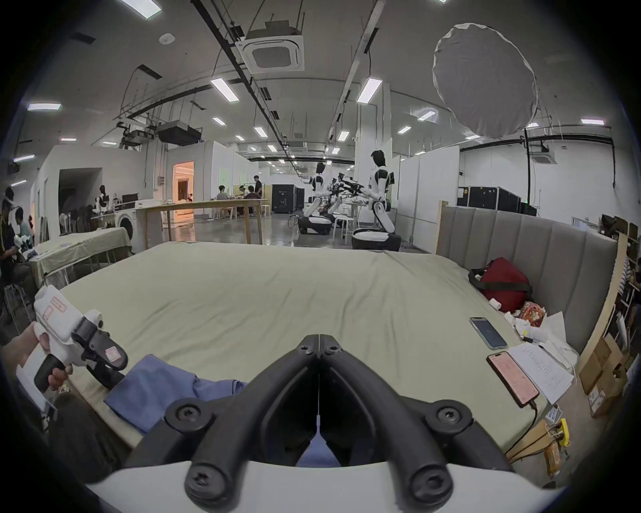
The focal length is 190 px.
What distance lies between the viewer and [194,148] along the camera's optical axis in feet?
17.419

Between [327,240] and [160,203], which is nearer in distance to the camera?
[160,203]

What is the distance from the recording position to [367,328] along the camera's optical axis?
1.384ft

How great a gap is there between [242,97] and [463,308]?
7509 millimetres

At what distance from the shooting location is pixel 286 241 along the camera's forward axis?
3.440 m

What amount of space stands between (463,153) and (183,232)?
10562 millimetres

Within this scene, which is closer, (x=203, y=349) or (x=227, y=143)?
(x=203, y=349)

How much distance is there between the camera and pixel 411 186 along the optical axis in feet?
10.543

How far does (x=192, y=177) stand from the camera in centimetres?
586.8

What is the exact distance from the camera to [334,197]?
5.018m

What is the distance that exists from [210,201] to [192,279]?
4.963ft

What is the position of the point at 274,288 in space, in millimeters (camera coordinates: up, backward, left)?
(-102, -600, 151)

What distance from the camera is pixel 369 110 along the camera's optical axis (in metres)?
4.822

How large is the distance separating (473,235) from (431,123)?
306.66 inches

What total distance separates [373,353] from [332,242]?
10.442ft

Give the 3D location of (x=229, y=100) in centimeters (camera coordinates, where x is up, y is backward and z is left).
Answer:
(393.1, -333.5, 230.3)

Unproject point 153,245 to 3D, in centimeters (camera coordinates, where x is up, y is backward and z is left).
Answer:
(16.5, -207.9, 245.3)

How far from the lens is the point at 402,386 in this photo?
0.851 ft

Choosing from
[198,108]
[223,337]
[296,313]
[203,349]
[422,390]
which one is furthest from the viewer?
[198,108]

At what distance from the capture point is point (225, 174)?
21.055ft

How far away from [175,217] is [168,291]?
7.280 metres

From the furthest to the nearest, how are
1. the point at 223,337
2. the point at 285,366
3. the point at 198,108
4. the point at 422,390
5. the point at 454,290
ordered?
1. the point at 198,108
2. the point at 454,290
3. the point at 223,337
4. the point at 422,390
5. the point at 285,366

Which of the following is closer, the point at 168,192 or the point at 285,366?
the point at 285,366
